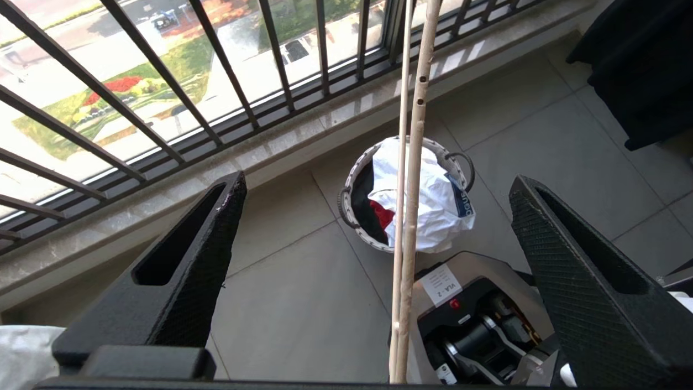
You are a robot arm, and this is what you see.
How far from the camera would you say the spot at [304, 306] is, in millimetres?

1319 millimetres

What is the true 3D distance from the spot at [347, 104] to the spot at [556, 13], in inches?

34.7 inches

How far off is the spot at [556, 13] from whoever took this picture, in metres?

1.357 metres

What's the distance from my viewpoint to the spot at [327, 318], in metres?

1.312 metres

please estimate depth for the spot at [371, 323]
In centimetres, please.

131.4 centimetres

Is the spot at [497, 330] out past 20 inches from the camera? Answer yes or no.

yes

